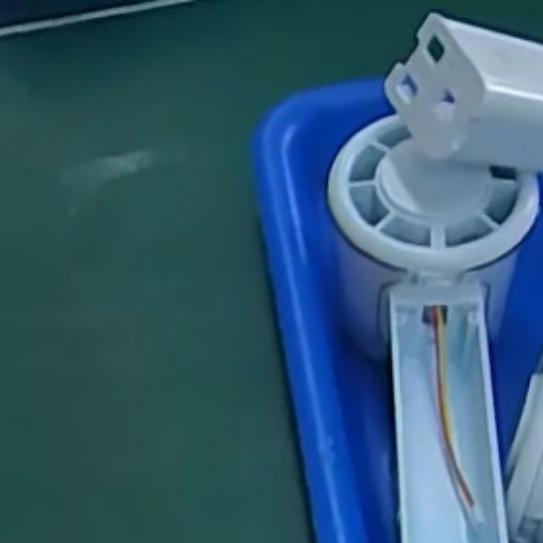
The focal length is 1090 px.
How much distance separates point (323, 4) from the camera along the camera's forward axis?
0.455m

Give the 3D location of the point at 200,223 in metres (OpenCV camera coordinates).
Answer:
(-0.024, -0.017, 0.375)

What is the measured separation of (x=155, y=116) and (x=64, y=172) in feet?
0.149

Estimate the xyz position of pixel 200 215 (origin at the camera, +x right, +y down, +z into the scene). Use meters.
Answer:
(-0.025, -0.019, 0.376)

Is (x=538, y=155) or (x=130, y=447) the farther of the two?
(x=130, y=447)

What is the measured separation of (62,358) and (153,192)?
0.237 ft

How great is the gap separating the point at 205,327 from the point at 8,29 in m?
0.167

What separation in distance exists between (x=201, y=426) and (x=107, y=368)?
3.6 centimetres

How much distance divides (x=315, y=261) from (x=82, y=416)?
85 millimetres

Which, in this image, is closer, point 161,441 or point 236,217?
point 161,441

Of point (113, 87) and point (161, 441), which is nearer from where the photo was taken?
point (161, 441)

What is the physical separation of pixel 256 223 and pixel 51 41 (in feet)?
0.428

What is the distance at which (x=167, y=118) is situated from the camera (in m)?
0.408

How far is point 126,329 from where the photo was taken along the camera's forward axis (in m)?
0.348

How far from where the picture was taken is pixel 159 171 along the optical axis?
392 mm

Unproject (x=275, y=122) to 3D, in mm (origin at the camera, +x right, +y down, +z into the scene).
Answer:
(1, -50, 365)

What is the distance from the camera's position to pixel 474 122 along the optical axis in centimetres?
26.6

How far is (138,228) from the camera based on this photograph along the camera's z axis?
374 millimetres

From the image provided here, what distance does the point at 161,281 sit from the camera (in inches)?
14.19

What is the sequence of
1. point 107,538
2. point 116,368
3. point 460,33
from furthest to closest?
point 116,368
point 107,538
point 460,33

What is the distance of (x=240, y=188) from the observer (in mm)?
381

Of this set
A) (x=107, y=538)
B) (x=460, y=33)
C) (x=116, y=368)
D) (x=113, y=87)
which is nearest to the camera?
(x=460, y=33)

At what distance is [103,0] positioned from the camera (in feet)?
1.449
